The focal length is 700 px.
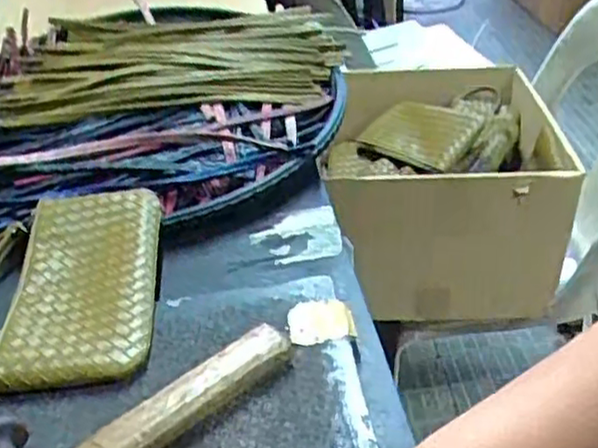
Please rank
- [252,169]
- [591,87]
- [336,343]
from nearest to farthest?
1. [336,343]
2. [252,169]
3. [591,87]

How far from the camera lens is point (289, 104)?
0.763 m

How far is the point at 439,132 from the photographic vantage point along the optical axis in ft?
3.673

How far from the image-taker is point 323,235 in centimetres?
63.2

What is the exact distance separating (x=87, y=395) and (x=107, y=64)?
16.70 inches

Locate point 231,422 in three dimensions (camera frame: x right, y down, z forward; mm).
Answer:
(-44, 129, 457)

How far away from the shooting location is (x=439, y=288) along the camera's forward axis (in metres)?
0.946

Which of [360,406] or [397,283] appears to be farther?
[397,283]

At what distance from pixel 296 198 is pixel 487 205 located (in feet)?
0.964

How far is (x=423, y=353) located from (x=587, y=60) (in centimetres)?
63.9

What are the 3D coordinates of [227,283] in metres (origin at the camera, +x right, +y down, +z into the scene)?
(-0.060, 0.050, 0.589)

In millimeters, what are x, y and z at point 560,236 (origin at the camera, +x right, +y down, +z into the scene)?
(337, 16, 892)

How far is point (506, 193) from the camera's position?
83.6 centimetres

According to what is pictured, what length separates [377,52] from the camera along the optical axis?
5.351 ft

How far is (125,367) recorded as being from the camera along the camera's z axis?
48.5 cm

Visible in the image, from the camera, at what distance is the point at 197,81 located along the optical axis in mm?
756

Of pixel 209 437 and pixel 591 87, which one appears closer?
pixel 209 437

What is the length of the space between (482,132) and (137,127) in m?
0.493

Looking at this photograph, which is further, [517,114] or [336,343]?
[517,114]

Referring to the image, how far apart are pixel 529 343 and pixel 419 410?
266mm

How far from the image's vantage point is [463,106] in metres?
1.060

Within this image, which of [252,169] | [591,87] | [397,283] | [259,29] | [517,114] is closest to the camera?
[252,169]

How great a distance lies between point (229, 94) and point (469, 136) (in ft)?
1.164
